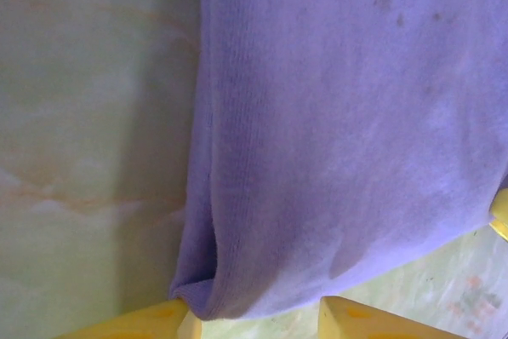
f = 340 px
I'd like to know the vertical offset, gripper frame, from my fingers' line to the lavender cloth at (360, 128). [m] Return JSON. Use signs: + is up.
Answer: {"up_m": 0.037}
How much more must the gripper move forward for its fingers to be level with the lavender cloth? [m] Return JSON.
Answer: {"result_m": 0.033}
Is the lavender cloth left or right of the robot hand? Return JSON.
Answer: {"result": "right"}
